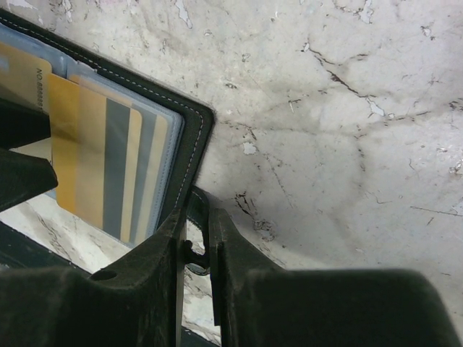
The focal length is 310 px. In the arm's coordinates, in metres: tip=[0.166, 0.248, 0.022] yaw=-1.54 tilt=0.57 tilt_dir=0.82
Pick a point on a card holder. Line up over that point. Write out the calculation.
Card holder: pixel (166, 141)
Spot straight below the gripper: (209, 203)
Offset right in the image ≈ -0.016 m
Offset up in the image ≈ 0.035 m
Image right, in the arm's axes = (cos(yaw), sin(yaw)) = (cos(-1.54), sin(-1.54)) = (0.031, -1.000)
Image up, in the arm's axes = (-sin(yaw), cos(yaw)) = (1.000, 0.031)
Move = offset right × image right + offset up × image up = -0.016 × (0.031, -1.000) + 0.035 × (1.000, 0.031) = (0.035, 0.017) m
Goal = tip + move = (0.166, 0.248) + (0.035, 0.017) = (0.201, 0.265) m
Distance to move = √(0.035² + 0.017²) = 0.039 m
Lined up before the move (within 0.02 m)? 0.039 ≥ 0.02, so no
